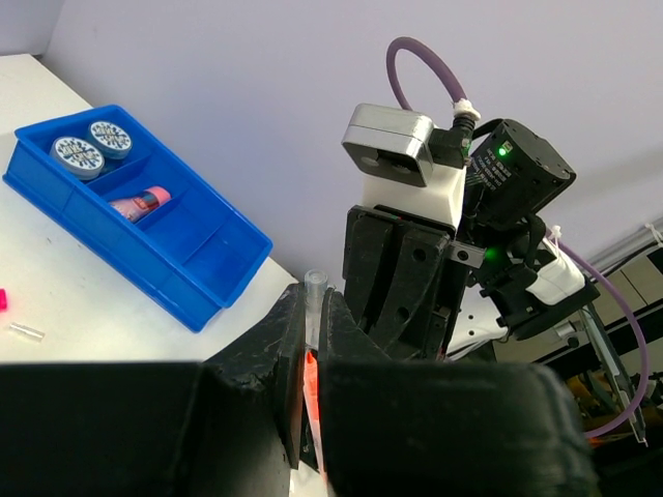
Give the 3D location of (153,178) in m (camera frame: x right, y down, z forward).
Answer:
(-0.308, -0.128, 0.701)

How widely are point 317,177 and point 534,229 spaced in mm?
528

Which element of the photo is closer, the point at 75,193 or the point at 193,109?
the point at 75,193

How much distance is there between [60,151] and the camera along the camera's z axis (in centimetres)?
53.3

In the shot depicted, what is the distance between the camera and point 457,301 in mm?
244

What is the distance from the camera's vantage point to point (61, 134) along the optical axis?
0.556 metres

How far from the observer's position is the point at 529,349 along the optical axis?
312.9 cm

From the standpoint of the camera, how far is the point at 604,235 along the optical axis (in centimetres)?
73.1

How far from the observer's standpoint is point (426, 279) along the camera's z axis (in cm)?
21.5

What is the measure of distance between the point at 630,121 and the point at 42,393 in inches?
31.44

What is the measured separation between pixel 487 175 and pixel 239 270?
21.77 inches

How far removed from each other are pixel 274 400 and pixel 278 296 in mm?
729

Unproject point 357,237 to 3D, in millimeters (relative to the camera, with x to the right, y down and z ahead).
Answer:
(15, -8, 230)

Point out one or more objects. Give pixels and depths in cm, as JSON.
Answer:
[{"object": "pink case", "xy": [140, 203], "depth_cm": 61.5}, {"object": "blue tray", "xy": [223, 260], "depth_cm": 73.3}]

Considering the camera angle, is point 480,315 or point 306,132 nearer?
point 480,315

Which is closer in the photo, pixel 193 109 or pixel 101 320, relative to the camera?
pixel 101 320

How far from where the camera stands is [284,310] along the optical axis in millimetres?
116

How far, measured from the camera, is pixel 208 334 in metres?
0.618
